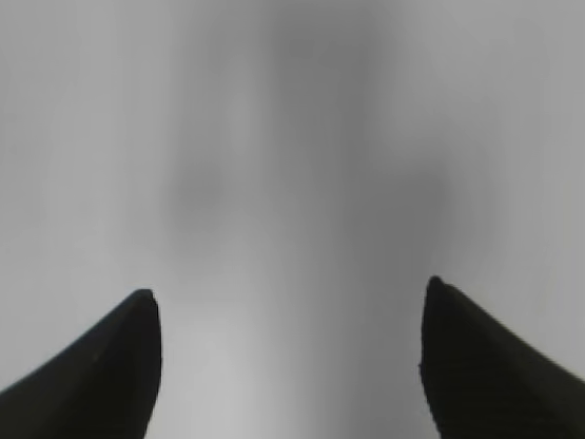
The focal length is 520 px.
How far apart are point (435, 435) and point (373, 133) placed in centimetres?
13.3

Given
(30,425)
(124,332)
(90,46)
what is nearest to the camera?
(30,425)

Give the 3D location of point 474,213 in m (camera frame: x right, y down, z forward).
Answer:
(0.079, -0.003, 0.223)

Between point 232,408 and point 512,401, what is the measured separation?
164 mm

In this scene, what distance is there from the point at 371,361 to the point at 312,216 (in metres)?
0.067

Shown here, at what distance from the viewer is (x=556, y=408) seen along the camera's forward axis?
2.87 inches

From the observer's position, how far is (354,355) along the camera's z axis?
0.735 ft

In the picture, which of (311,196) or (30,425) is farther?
(311,196)

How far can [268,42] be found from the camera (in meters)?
0.218

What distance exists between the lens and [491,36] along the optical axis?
221 millimetres

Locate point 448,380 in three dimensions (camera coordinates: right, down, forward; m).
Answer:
(0.031, 0.032, 0.105)

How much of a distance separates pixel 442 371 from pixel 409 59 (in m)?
0.151

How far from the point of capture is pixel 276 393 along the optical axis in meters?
0.224

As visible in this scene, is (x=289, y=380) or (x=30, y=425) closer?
(x=30, y=425)

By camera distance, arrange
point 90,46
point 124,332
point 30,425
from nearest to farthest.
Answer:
point 30,425 < point 124,332 < point 90,46

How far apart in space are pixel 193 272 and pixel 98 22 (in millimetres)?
111

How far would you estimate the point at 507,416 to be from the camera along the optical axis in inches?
3.19

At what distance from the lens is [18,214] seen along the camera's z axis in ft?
0.710

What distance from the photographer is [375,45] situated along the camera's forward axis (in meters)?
0.220

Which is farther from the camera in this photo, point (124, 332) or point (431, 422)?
point (431, 422)

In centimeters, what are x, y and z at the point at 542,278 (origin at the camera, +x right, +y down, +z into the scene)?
(10.8, 2.5, 22.5)

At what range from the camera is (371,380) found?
0.225 metres

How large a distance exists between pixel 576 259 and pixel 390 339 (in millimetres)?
88
